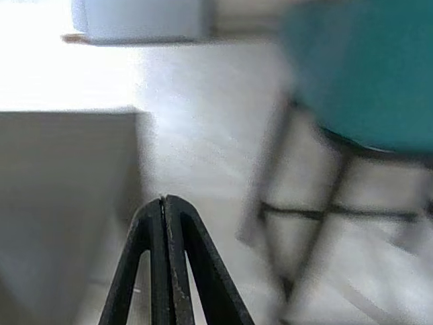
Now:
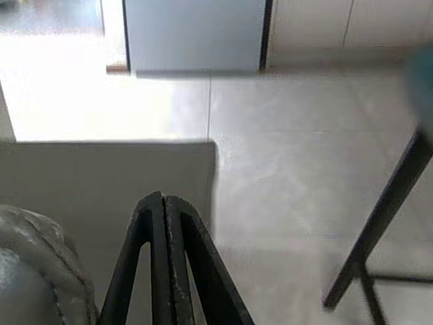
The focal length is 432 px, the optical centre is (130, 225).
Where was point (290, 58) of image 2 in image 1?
[233, 25]
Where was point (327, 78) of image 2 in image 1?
[269, 44]
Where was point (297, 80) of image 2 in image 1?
[242, 46]
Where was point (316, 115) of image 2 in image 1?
[255, 78]
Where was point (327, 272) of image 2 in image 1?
[250, 213]
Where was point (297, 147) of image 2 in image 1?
[235, 107]
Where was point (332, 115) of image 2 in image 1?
[270, 77]
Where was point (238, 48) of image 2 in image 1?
[187, 16]
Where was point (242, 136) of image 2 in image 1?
[186, 99]
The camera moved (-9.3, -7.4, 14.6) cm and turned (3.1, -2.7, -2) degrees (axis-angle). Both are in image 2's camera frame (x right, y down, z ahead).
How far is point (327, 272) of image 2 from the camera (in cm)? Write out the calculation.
Match in image 1: (250, 213)
Lens distortion: small
Without the rotation = (250, 213) rotated by (-3.1, 2.7, 2) degrees = (272, 241)
Disparity in x = 272 − 327 = -55 px
Pixels from centre = 272 − 130 = 142 px
Depth = (focal length × move right − pixels from centre × move ahead) ÷ disparity = (432 × (-9.3) − 142 × 14.6) ÷ (-55) = (-4017.6 − 2073.2) ÷ (-55) = -6090.8 ÷ (-55) = 110.7 cm
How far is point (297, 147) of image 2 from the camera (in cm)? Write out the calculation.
Match in image 1: (235, 107)
Lens distortion: small
Without the rotation = (235, 107) rotated by (-3.1, 2.7, 2) degrees = (259, 135)
Disparity in x = 259 − 297 = -38 px
Pixels from centre = 259 − 130 = 129 px
Depth = (focal length × move right − pixels from centre × move ahead) ÷ disparity = (432 × (-9.3) − 129 × 14.6) ÷ (-38) = (-4017.6 − 1883.4) ÷ (-38) = -5901 ÷ (-38) = 155.3 cm
